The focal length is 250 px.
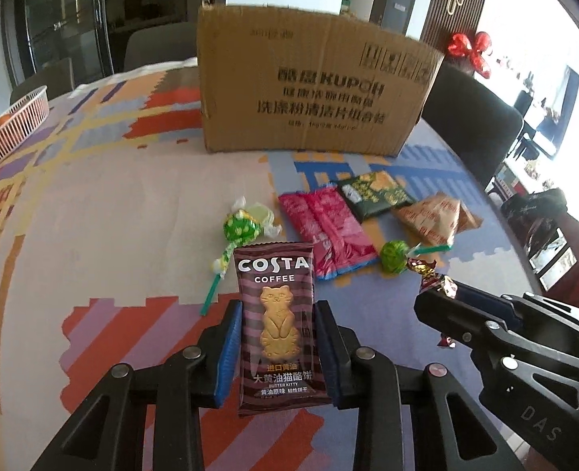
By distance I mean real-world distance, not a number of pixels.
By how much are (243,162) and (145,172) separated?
101 millimetres

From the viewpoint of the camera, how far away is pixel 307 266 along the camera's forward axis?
0.422 ft

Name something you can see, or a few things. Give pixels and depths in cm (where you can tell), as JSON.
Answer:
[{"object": "pink basket", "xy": [12, 126]}, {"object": "brown Costa Coffee biscuit pack", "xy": [279, 325], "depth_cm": 11.1}]

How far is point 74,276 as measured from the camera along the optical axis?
0.139 m

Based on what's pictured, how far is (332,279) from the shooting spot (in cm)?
17.1

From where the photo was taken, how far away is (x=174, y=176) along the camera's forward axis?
0.211 m

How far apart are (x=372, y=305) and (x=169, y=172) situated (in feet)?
0.702

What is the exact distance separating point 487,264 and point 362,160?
0.608 ft

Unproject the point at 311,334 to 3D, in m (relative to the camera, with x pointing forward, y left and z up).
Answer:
(0.110, -0.011, -0.047)

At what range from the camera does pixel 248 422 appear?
109 millimetres

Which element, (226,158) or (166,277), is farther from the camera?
(226,158)

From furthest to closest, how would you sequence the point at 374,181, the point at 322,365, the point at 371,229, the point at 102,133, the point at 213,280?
the point at 102,133 → the point at 374,181 → the point at 371,229 → the point at 213,280 → the point at 322,365

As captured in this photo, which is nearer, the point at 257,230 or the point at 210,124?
the point at 257,230

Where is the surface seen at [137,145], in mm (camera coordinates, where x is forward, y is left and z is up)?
(238, 177, 109)

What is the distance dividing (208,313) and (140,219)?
10.2 cm

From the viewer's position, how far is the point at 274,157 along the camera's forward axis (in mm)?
243

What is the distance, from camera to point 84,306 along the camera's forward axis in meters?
0.128

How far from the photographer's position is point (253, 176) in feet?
0.730
